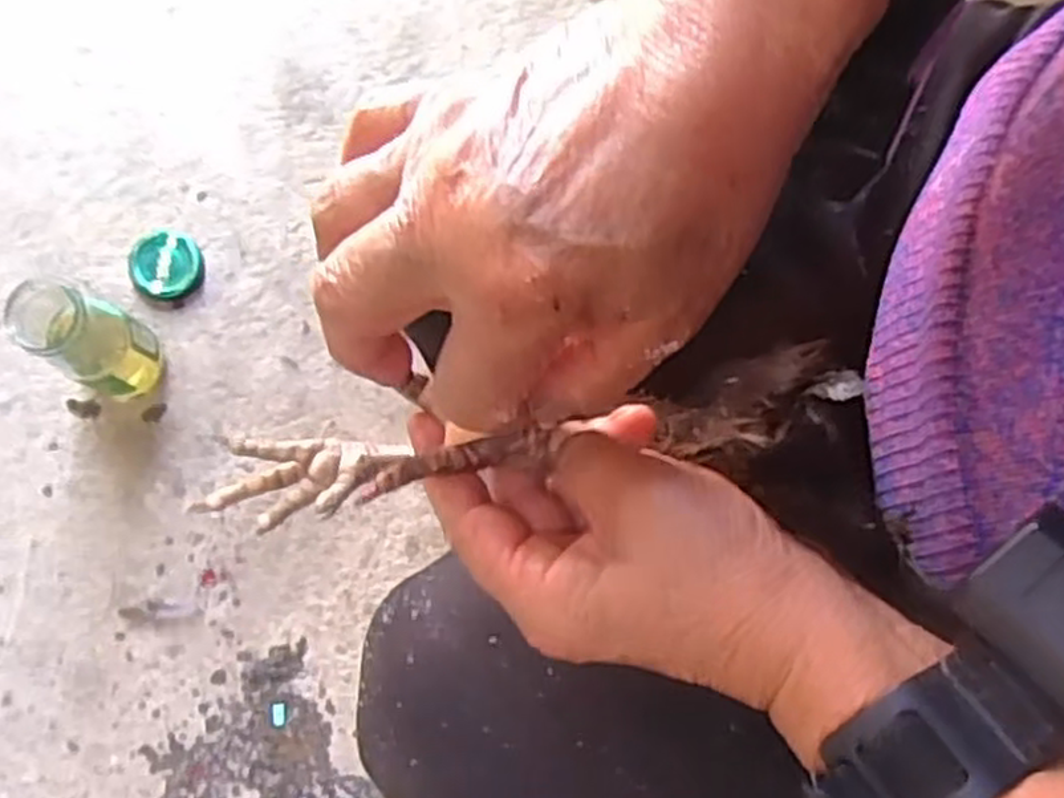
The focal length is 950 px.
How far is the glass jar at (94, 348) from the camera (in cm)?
67.9
